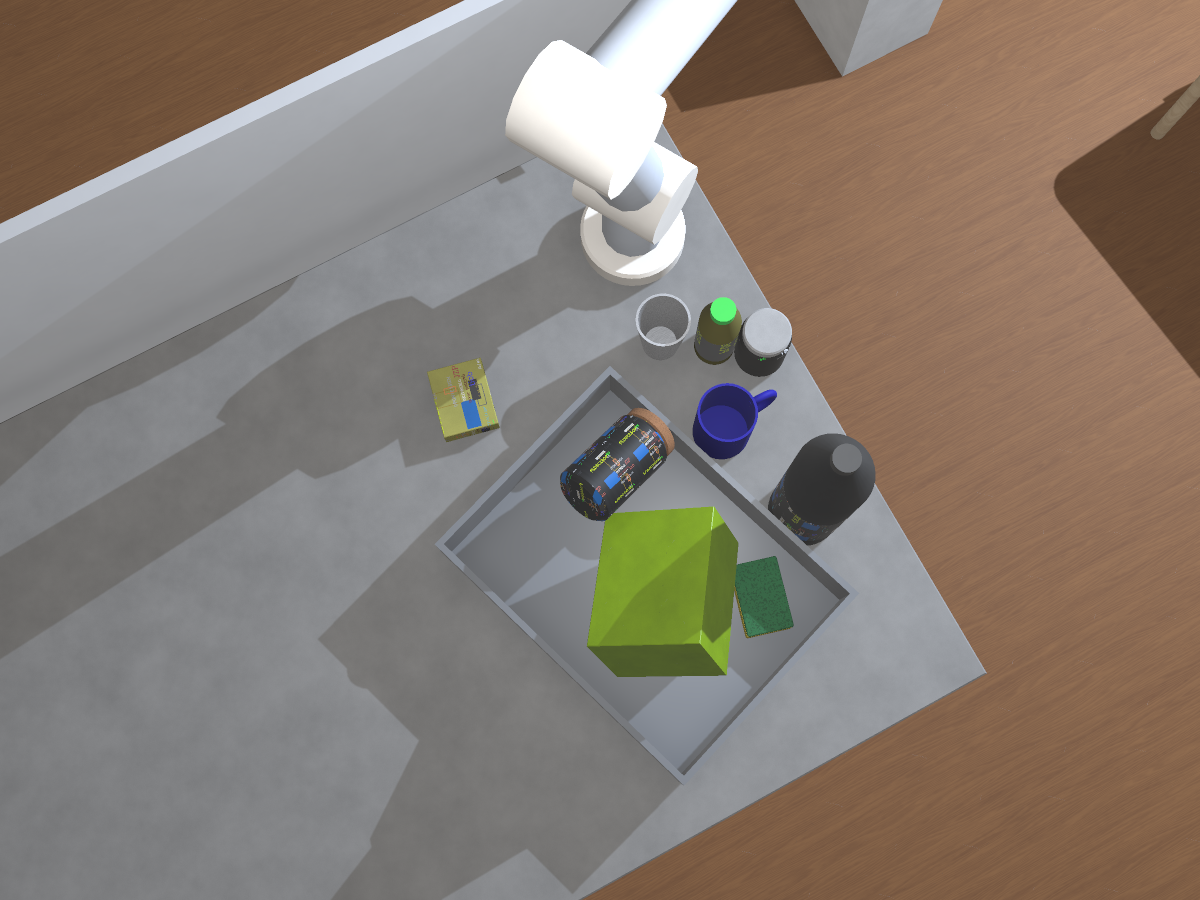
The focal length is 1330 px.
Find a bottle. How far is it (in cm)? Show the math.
Pixel: (823, 486)
Opposite edges: (795, 457), (851, 513)
Size in the image = √((851 - 795)² + (513 - 457)²) = 79 px
Real size ≈ 8.4 cm
Depth = focal length · real size / size in the image = 1330 · 8.4 / 79 = 141.4 cm
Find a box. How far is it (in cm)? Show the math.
Pixel: (664, 593)
Opposite edges: (655, 676), (670, 509)
Size in the image = √((670 - 655)² + (676 - 509)²) = 168 px
Real size ≈ 19.1 cm
Depth = focal length · real size / size in the image = 1330 · 19.1 / 168 = 151.2 cm
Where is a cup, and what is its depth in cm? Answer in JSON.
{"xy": [662, 325], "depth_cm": 169.4}
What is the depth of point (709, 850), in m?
2.470
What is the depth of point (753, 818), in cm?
248.2
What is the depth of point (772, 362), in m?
1.621
